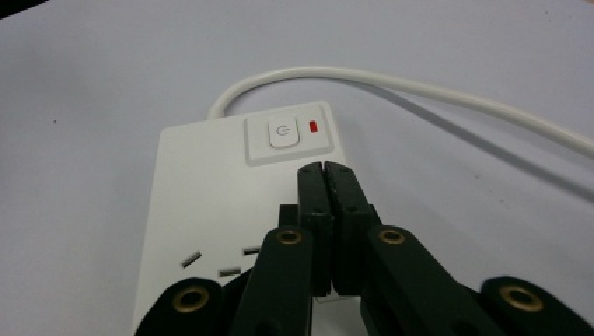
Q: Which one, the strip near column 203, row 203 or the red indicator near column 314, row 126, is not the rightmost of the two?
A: the strip
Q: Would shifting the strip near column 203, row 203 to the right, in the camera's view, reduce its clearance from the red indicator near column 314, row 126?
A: yes
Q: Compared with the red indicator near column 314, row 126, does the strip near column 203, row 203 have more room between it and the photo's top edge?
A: yes
